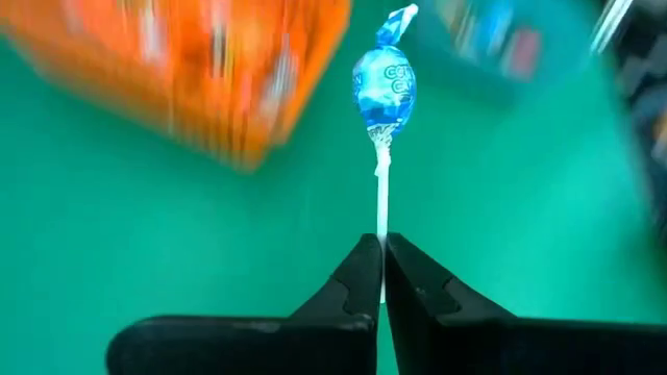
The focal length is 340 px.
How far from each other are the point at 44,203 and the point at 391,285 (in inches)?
6.32

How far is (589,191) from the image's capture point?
277mm

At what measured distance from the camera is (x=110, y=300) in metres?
0.14

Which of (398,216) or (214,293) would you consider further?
(398,216)

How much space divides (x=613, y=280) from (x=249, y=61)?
28.9 cm

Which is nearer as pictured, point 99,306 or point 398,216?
point 99,306

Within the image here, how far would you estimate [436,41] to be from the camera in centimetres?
28.8

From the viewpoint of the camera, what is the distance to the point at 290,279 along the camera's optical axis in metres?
0.17

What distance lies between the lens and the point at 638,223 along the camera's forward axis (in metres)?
0.28

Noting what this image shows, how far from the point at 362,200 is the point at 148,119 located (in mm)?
128

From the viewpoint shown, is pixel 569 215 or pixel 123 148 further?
pixel 569 215

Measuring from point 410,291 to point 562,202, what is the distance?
0.25 meters

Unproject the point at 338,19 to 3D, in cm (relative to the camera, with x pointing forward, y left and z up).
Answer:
(19.3, -0.1, 9.8)

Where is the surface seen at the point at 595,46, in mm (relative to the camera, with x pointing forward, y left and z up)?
(390, -302, 169)

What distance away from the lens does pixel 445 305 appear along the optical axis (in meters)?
0.06

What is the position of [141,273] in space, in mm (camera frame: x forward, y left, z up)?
(151, 88, -37)

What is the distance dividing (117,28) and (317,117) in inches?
4.48

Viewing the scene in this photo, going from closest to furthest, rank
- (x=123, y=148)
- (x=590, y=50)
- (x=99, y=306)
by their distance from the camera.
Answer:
(x=99, y=306)
(x=123, y=148)
(x=590, y=50)

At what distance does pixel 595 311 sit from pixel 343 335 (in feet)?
0.88

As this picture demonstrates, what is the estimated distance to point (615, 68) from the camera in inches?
15.04

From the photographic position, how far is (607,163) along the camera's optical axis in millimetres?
301

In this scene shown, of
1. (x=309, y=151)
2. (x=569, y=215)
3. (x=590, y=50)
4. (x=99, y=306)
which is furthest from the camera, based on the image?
(x=590, y=50)

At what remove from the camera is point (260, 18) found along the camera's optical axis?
0.19 metres
